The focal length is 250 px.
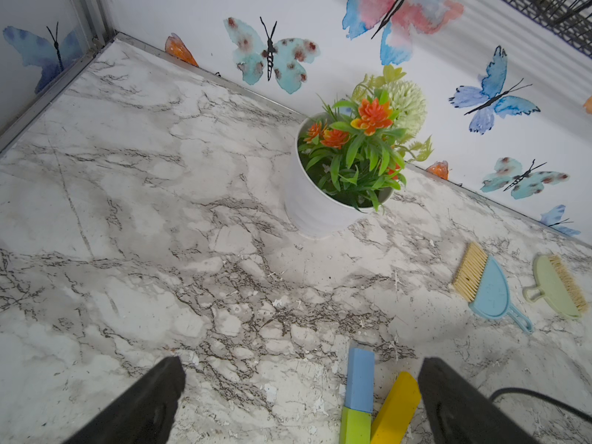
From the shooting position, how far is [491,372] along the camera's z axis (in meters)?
0.363

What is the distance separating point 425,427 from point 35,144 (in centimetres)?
57.1

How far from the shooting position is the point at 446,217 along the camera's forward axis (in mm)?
470

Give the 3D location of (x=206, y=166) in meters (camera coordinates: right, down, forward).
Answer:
(-0.127, -0.074, 0.357)

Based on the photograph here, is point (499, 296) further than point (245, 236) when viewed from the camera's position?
Yes

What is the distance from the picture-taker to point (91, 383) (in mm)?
229

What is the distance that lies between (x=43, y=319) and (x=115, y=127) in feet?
0.752

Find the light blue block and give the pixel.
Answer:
(361, 378)

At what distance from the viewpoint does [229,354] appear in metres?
0.271

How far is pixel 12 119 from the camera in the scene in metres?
0.322

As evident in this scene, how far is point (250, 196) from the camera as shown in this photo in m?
0.359

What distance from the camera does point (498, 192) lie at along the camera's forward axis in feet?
1.799

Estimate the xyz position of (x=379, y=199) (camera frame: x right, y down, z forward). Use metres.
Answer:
(0.092, -0.023, 0.273)

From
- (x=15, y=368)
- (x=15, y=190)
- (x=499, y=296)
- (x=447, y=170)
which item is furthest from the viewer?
(x=447, y=170)

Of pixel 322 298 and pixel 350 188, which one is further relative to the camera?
pixel 322 298

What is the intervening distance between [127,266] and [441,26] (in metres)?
0.493

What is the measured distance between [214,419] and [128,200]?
249 millimetres

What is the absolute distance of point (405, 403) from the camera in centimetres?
29.2
